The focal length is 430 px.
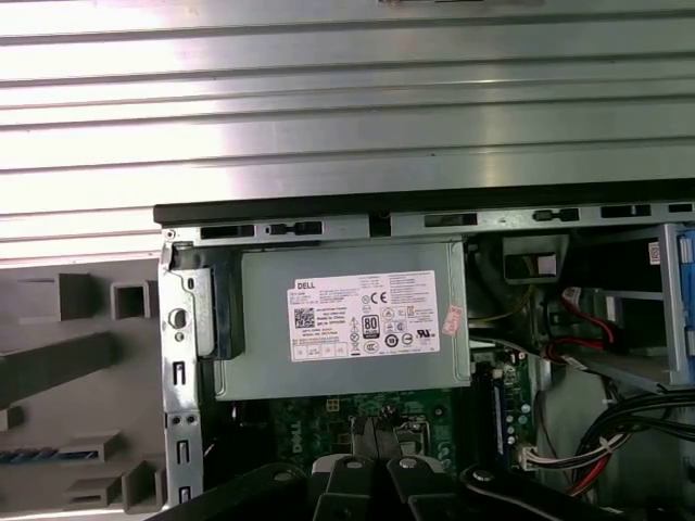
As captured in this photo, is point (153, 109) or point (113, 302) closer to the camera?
point (113, 302)

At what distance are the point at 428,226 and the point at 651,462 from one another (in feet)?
1.14

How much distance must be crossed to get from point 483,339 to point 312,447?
0.17 m

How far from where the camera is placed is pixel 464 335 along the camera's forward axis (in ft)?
0.73

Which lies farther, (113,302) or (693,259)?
(113,302)

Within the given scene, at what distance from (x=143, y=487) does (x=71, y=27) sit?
40.5 centimetres

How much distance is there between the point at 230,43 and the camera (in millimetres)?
385

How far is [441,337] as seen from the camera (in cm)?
22.4

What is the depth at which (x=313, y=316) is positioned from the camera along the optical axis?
223mm

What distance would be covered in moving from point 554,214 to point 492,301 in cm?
17.0

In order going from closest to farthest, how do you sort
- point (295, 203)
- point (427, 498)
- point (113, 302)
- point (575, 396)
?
point (427, 498)
point (295, 203)
point (113, 302)
point (575, 396)

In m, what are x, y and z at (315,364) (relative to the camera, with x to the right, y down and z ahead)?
(-0.016, 0.050, 0.222)

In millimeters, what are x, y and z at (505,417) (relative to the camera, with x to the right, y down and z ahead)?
(125, 118, 335)

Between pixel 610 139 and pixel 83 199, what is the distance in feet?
1.57

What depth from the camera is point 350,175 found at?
0.38 metres

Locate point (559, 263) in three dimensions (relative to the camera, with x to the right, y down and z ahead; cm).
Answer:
(11.4, -0.2, 22.8)

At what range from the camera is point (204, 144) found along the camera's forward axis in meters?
0.38

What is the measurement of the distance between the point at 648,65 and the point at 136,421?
0.56 metres

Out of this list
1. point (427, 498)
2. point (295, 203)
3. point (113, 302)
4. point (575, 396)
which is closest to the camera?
point (427, 498)

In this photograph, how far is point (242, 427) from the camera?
280mm

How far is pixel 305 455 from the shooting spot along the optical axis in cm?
35.8

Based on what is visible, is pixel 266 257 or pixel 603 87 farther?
pixel 603 87

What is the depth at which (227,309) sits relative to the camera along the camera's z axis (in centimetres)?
21.3
